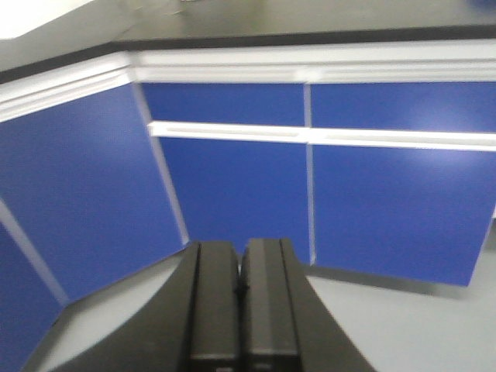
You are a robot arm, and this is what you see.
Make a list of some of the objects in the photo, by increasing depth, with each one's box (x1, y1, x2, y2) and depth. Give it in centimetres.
blue kitchen cabinet: [312, 82, 496, 132], 71.8 cm
blue kitchen cabinet: [143, 83, 305, 126], 81.6 cm
blue kitchen cabinet: [314, 146, 496, 285], 87.2 cm
blue kitchen cabinet: [0, 85, 182, 300], 91.3 cm
blue kitchen cabinet: [0, 224, 62, 372], 94.8 cm
blue kitchen cabinet: [160, 138, 309, 263], 99.0 cm

